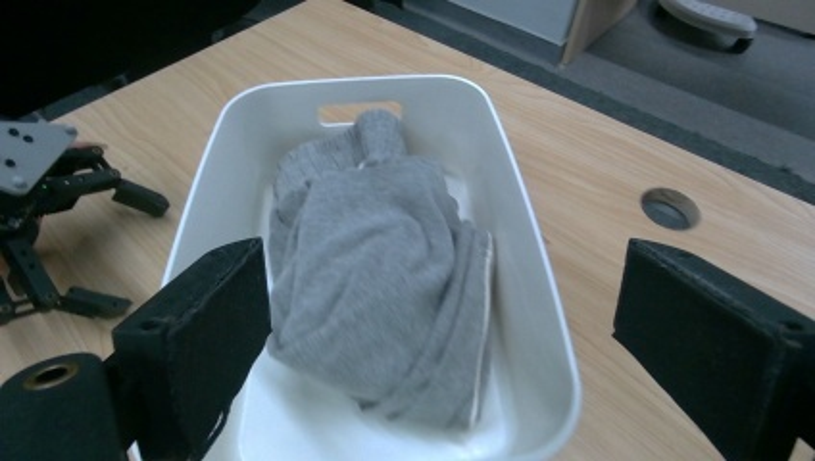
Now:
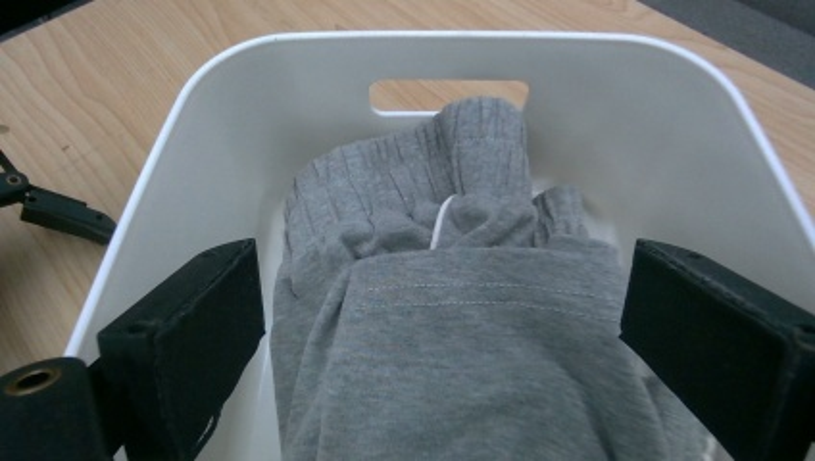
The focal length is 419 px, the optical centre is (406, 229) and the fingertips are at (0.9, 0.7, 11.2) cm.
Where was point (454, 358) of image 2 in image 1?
[360, 217]
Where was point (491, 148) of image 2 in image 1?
[379, 132]
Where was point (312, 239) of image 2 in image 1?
[290, 187]
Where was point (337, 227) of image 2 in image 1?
[303, 179]
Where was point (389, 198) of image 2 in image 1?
[331, 166]
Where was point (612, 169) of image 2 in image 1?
[455, 147]
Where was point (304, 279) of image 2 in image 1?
[286, 209]
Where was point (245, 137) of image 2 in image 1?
[249, 140]
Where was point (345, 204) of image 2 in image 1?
[307, 170]
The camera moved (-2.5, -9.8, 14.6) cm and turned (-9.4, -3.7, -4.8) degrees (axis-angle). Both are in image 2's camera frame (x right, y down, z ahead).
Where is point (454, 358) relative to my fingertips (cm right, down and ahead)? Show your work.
In image 1: (360, 217)
Lens distortion: small
Corrected for the turn = (360, 217) rotated by (9.4, 3.7, 4.8) degrees = (391, 145)
Disparity in y = 145 − 358 = -213 px
Pixels from centre = 145 − 229 = -84 px
Depth = (focal length × move down − pixels from centre × move ahead) ÷ disparity = (419 × (-9.8) − (-84) × 14.6) ÷ (-213) = (-4106.2 − (-1226.4)) ÷ (-213) = -2879.8 ÷ (-213) = 13.5 cm
Right of the camera = (x − centre x) × depth ÷ focal length = (454 − 406) × 13.5 ÷ 419 = 1.5 cm
Down from the camera = (y − centre y) × depth ÷ focal length = (358 − 229) × 13.5 ÷ 419 = 4.2 cm
From the fingertips = (right, down, depth) − fingertips = (1.5, 4.2, 13.5) − (0.9, 0.7, 11.2) = (0.6, 3.5, 2.3) cm
Is that point where the fingertips would close? no
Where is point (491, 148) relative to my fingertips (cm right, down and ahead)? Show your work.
In image 1: (379, 132)
Lens distortion: small
Corrected for the turn = (379, 132) rotated by (9.4, 3.7, 4.8) degrees = (417, 55)
Disparity in y = 55 − 148 = -93 px
Pixels from centre = 55 − 229 = -174 px
Depth = (focal length × move down − pixels from centre × move ahead) ÷ disparity = (419 × (-9.8) − (-174) × 14.6) ÷ (-93) = (-4106.2 − (-2540.4)) ÷ (-93) = -1565.8 ÷ (-93) = 16.8 cm
Right of the camera = (x − centre x) × depth ÷ focal length = (491 − 406) × 16.8 ÷ 419 = 3.4 cm
Down from the camera = (y − centre y) × depth ÷ focal length = (148 − 229) × 16.8 ÷ 419 = -3.2 cm
From the fingertips = (right, down, depth) − fingertips = (3.4, -3.2, 16.8) − (0.9, 0.7, 11.2) = (2.5, -3.9, 5.6) cm
Is that point where the fingertips would close? no
